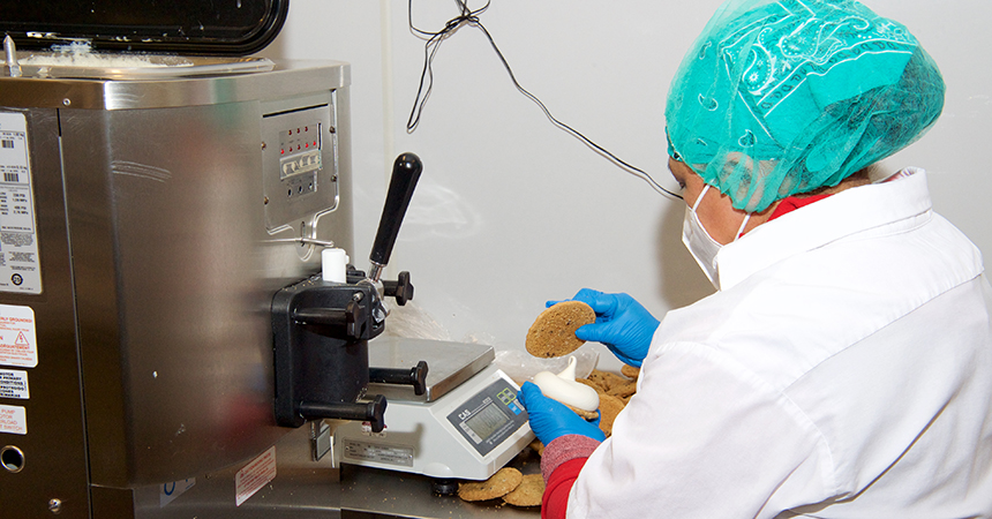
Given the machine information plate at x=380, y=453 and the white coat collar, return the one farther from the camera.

machine information plate

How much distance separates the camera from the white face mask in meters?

1.113

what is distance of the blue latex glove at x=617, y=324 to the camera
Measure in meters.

1.375

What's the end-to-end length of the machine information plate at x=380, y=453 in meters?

0.081

